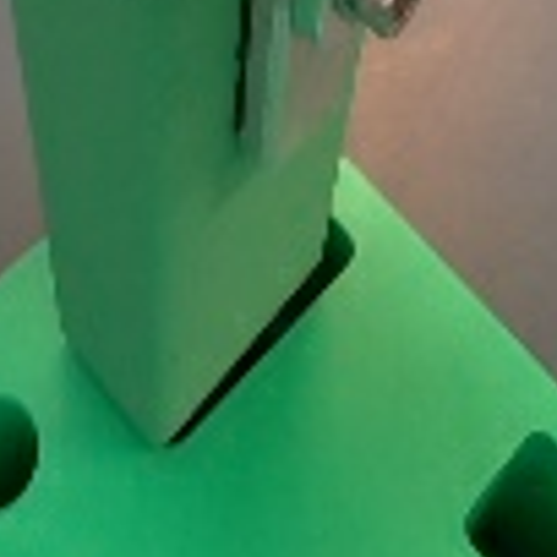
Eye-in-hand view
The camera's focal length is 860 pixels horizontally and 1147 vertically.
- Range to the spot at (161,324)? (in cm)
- It's roughly 16.2 centimetres from the lens.
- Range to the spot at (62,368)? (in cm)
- It's roughly 19.7 centimetres from the lens.
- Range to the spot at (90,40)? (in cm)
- It's roughly 12.7 centimetres from the lens.
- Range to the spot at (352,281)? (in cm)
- It's roughly 21.0 centimetres from the lens.
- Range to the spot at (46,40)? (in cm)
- It's roughly 13.6 centimetres from the lens.
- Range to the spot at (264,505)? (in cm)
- It's roughly 18.6 centimetres from the lens.
